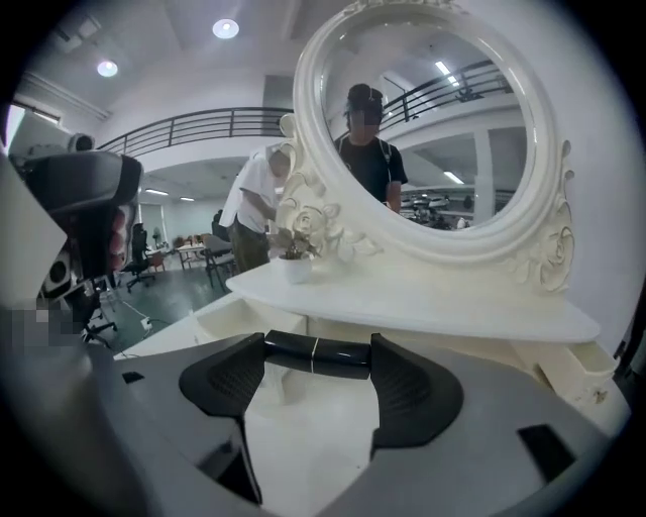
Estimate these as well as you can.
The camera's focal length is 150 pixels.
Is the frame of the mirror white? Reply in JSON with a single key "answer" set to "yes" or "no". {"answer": "yes"}
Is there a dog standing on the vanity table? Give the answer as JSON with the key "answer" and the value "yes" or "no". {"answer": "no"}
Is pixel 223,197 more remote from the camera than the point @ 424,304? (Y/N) Y
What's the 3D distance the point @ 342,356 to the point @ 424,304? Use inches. 6.6 inches
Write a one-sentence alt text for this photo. A fisheye view from a gripper facing a white vanity table with an ornate mirror, in a large room with a railed upper level.
